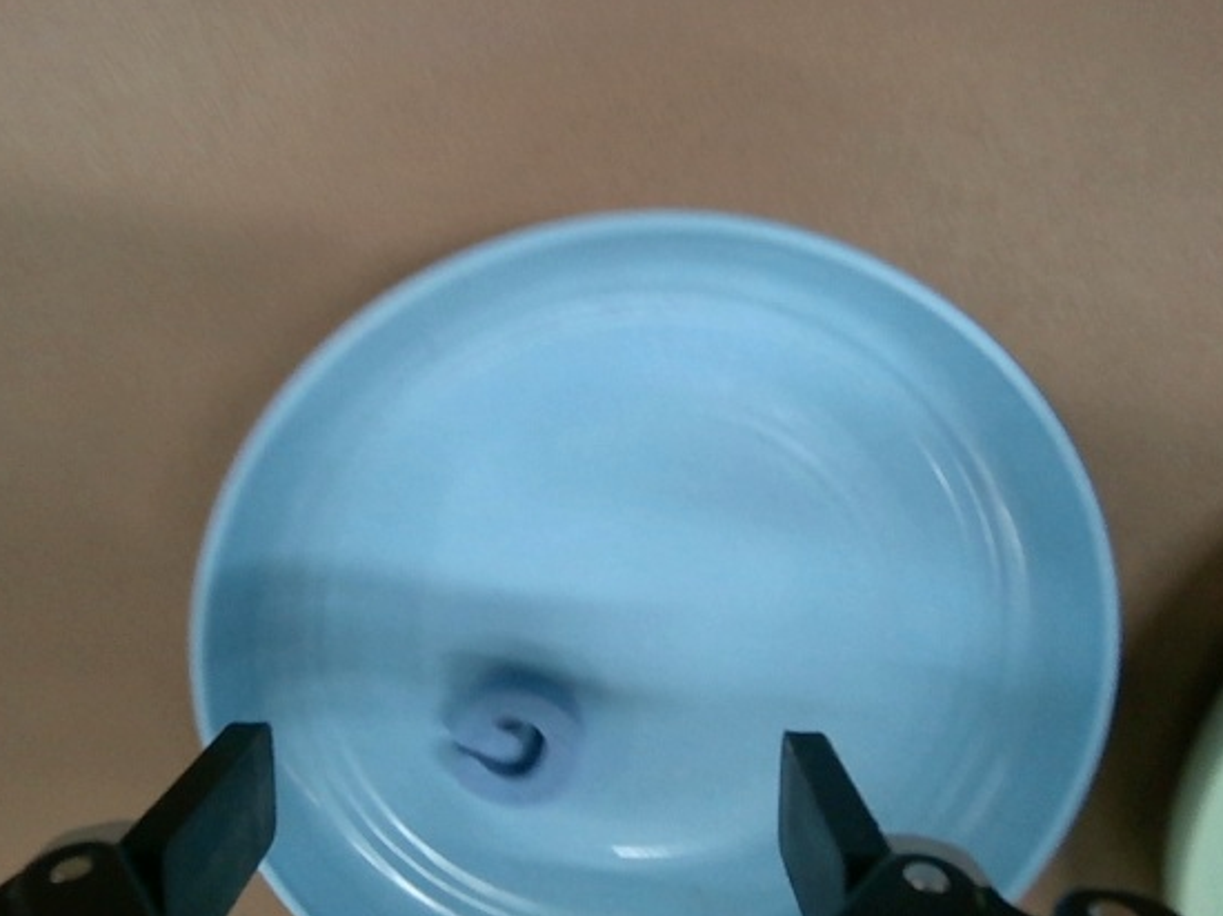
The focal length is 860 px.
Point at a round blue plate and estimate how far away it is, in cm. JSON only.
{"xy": [648, 492], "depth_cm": 19.7}
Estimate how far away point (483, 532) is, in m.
0.198
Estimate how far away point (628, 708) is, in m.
0.209
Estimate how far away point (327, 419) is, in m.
0.178
